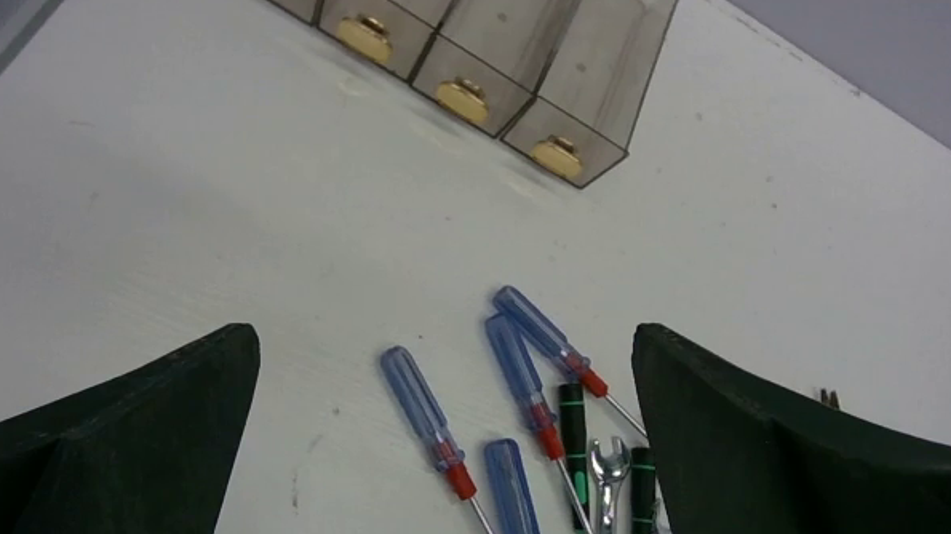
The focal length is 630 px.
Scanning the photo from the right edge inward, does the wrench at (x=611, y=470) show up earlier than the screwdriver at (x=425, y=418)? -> yes
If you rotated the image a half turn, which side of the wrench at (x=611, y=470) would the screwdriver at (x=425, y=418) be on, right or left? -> right
